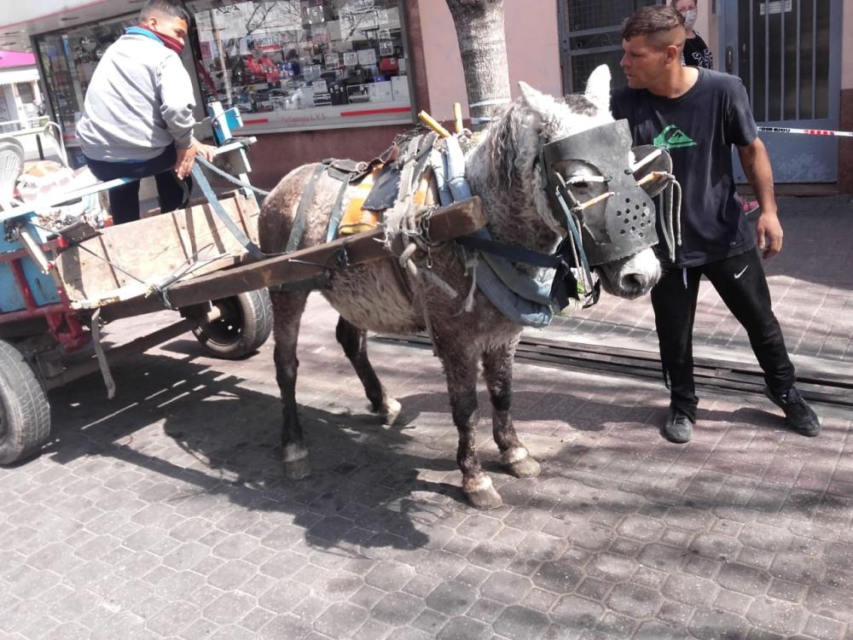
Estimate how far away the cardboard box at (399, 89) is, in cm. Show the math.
Endpoints: (399, 75), (399, 100)
Actual size ≈ 35.0 cm
Size in the image = 100 − 75 = 25 px
Focal length ≈ 770 px
Depth = focal length × actual size ÷ size in the image = 770 × 35.0 ÷ 25 = 1078.0 cm
